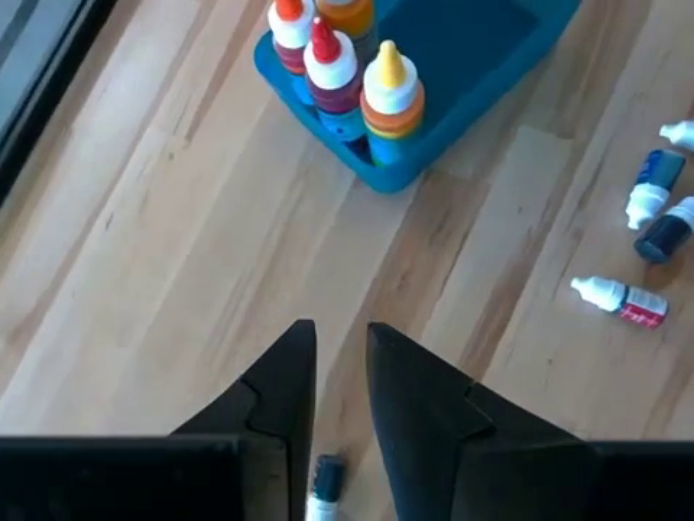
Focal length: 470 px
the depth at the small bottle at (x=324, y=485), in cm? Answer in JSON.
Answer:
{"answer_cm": 28.4}
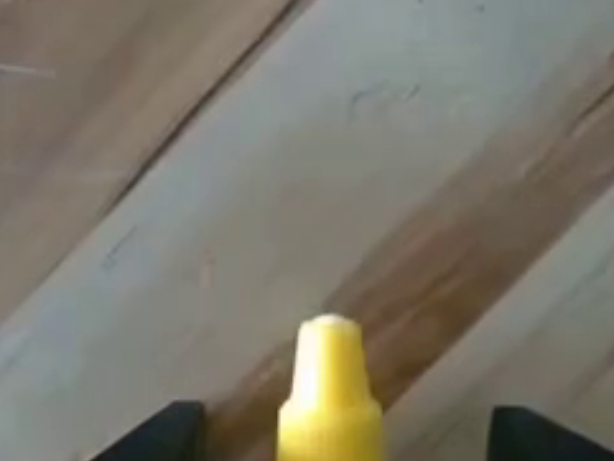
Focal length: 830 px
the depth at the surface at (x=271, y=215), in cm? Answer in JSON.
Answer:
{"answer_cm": 10.6}
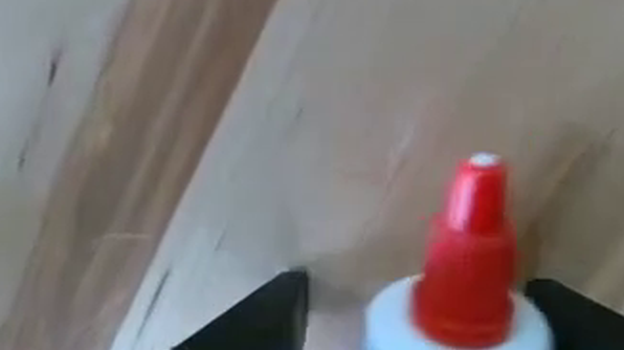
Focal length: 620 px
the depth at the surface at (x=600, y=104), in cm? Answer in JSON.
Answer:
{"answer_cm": 9.1}
